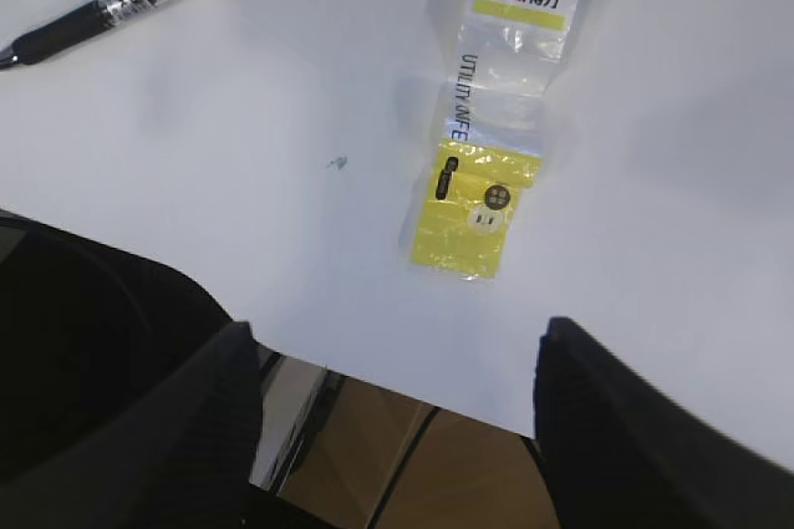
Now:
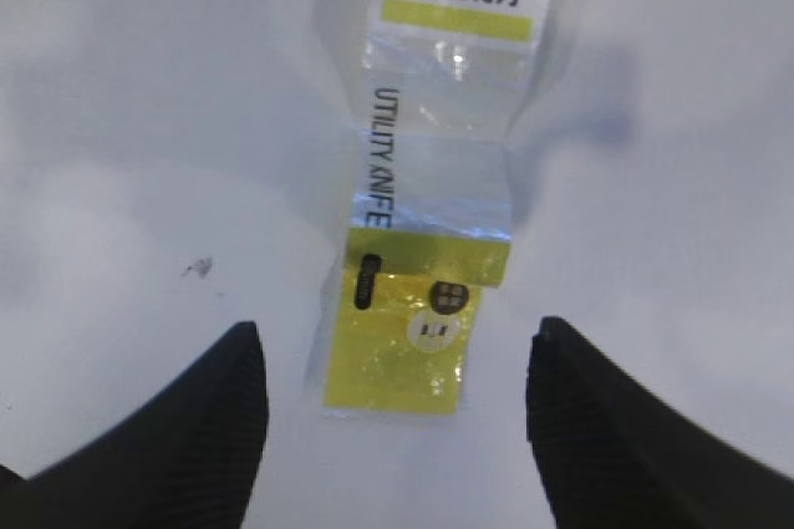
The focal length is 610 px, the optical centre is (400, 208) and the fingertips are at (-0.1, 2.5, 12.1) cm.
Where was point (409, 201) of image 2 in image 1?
[479, 127]
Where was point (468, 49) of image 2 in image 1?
[524, 33]
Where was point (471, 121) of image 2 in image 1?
[521, 81]
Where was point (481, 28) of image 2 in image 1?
[532, 20]
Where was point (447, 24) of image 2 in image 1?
[512, 16]
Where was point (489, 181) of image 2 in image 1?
[531, 120]
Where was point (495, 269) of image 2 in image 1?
[531, 175]
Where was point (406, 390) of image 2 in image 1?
[462, 258]
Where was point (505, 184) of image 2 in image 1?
[541, 123]
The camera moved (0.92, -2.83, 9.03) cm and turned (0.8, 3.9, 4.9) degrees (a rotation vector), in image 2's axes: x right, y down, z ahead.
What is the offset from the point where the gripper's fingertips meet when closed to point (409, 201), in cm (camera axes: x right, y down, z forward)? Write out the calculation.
Match in image 1: (479, 127)
Lens distortion: small
Corrected for the turn = (479, 127) rotated by (-0.8, -3.9, -4.9) degrees = (430, 131)
Shift in y = 131 - 201 = -70 px
Pixels from centre = 131 - 208 = -77 px
Depth = (focal length * move down - pixels from centre * move ahead) / shift = (610 * (-2.83) - (-77) * 9.03) / (-70) = (-1726.3 - (-695.31)) / (-70) = -1030.99 / (-70) = 14.7 cm
Right of the camera = (x - centre x) * depth / focal length = (409 - 400) * 14.7 / 610 = 0.2 cm
Down from the camera = (y - centre y) * depth / focal length = (201 - 208) * 14.7 / 610 = -0.2 cm
From the fingertips = (right, down, depth) - fingertips = (0.2, -0.2, 14.7) - (-0.1, 2.5, 12.1) = (0.3, -2.7, 2.6) cm
Between the fingers? no
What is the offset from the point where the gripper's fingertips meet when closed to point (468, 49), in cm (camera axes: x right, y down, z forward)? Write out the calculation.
Match in image 1: (524, 33)
Lens distortion: small
Corrected for the turn = (524, 33) rotated by (-0.8, -3.9, -4.9) degrees = (466, 36)
Shift in y = 36 - 49 = -13 px
Pixels from centre = 36 - 208 = -172 px
Depth = (focal length * move down - pixels from centre * move ahead) / shift = (610 * (-2.83) - (-172) * 9.03) / (-13) = (-1726.3 - (-1553.16)) / (-13) = -173.14 / (-13) = 13.3 cm
Right of the camera = (x - centre x) * depth / focal length = (468 - 400) * 13.3 / 610 = 1.5 cm
Down from the camera = (y - centre y) * depth / focal length = (49 - 208) * 13.3 / 610 = -3.5 cm
From the fingertips = (right, down, depth) - fingertips = (1.5, -3.5, 13.3) - (-0.1, 2.5, 12.1) = (1.6, -6.0, 1.2) cm
Between the fingers? no
